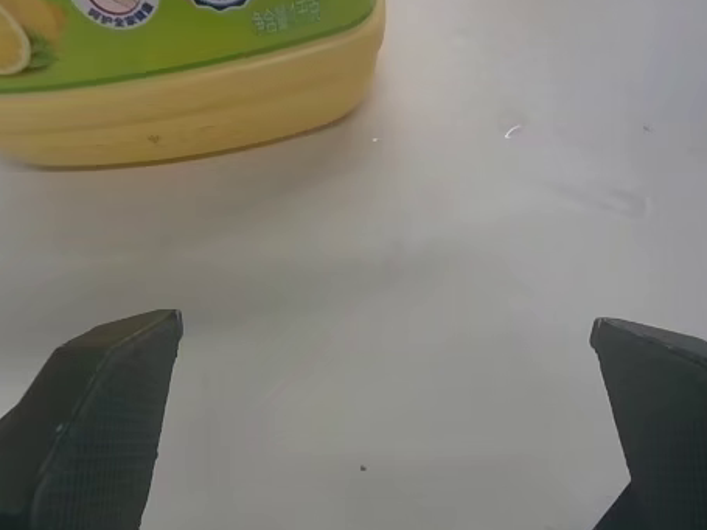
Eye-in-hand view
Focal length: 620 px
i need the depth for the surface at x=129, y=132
Along the camera's viewing axis, the surface at x=129, y=132 is 19.9cm out.
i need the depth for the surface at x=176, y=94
Along the camera's viewing axis, the surface at x=176, y=94 is 18.6cm out.
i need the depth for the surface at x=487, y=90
Along the camera's viewing axis, the surface at x=487, y=90 is 22.1cm out.
